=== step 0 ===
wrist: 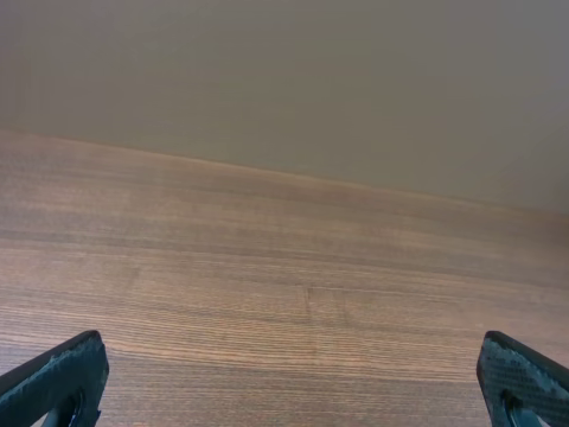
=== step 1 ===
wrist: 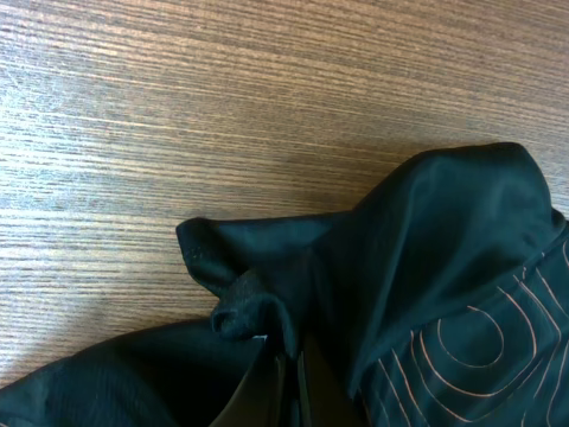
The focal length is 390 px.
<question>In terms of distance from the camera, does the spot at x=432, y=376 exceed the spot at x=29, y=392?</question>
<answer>Yes</answer>
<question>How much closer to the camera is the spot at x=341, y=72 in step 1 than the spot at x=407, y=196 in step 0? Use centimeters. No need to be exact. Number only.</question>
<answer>48</answer>
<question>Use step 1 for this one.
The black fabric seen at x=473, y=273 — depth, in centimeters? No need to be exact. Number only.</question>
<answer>15</answer>
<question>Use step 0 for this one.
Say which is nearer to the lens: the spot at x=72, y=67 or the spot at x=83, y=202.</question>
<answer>spot at x=83, y=202</answer>
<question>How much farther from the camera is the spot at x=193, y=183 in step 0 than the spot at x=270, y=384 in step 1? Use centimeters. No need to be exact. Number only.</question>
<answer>47</answer>
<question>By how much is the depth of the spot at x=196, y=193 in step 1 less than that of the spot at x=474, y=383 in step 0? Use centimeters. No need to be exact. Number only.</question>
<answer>17</answer>
